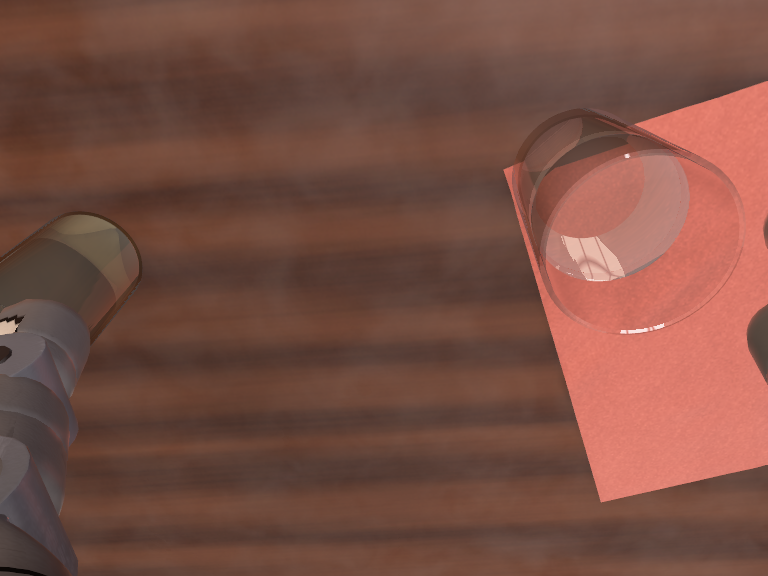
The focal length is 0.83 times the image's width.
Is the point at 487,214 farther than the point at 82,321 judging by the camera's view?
Yes

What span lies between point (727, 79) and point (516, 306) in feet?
0.490

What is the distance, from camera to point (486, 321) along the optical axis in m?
0.359

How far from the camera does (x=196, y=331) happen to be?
36.6 cm

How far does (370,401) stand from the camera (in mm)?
386

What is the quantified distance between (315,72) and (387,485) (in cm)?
26.0

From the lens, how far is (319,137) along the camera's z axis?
0.314 meters

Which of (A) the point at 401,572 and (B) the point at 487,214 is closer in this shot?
(B) the point at 487,214

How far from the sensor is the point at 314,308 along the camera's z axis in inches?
14.08

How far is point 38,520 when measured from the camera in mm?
81

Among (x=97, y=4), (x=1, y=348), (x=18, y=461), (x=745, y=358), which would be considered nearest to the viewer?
(x=18, y=461)

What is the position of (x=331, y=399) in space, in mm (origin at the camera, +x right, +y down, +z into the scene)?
(-32, 67, 386)

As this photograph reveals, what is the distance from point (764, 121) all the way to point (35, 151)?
0.358m

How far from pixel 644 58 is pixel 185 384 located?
30.3 cm

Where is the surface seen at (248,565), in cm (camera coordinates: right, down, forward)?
(-9.6, 19.7, 45.2)

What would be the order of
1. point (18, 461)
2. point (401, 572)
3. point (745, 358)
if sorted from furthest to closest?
point (401, 572), point (745, 358), point (18, 461)

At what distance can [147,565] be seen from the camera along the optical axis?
0.455m

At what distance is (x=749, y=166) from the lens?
316mm

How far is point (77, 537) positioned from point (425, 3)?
411mm

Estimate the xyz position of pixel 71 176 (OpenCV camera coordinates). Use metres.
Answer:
(-0.159, -0.057, 0.326)

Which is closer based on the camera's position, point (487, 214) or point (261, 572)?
point (487, 214)

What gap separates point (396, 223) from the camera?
1.095 ft

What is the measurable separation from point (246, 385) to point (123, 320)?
79mm
